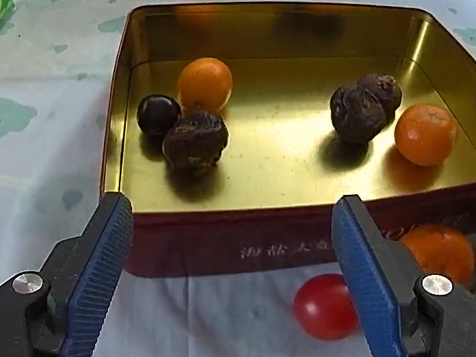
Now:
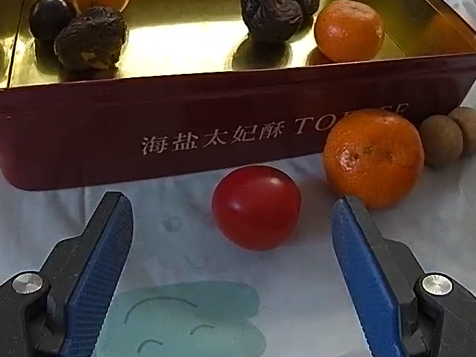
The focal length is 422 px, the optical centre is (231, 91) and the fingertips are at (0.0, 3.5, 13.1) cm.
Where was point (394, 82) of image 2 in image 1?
[457, 200]
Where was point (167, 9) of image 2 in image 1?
[263, 100]
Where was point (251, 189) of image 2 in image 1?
[326, 293]
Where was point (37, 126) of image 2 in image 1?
[148, 222]
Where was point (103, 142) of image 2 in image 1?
[206, 240]
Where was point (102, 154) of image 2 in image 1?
[204, 250]
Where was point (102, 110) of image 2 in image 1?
[207, 213]
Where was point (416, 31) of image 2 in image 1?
out of view
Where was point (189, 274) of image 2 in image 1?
[269, 355]
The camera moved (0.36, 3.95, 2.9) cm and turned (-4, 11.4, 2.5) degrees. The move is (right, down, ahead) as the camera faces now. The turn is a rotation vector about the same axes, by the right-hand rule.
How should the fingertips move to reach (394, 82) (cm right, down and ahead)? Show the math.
Same point in image 1: (457, 200)
Lens distortion: too large to triangulate
Depth by eye ≈ 16.8 cm
Right of the camera ≈ 6.9 cm
Down from the camera ≈ -0.4 cm
Offset = (right, down, depth) − fingertips = (6.9, -0.4, 16.8) − (0.0, 3.5, 13.1) = (6.9, -3.9, 3.7) cm
If I closed now, would that point be between the fingertips? no
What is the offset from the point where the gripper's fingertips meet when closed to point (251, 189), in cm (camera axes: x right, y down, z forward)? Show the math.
Same point in image 1: (326, 293)
Lens distortion: too large to triangulate
Depth by eye ≈ 13.7 cm
Right of the camera = (x − centre x) × depth ÷ focal length = (251 − 231) × 13.7 ÷ 422 = 0.6 cm
Down from the camera = (y − centre y) × depth ÷ focal length = (189 − 91) × 13.7 ÷ 422 = 3.2 cm
Offset = (right, down, depth) − fingertips = (0.6, 3.2, 13.7) − (0.0, 3.5, 13.1) = (0.6, -0.3, 0.6) cm
If I closed now, would that point be between the fingertips? maybe
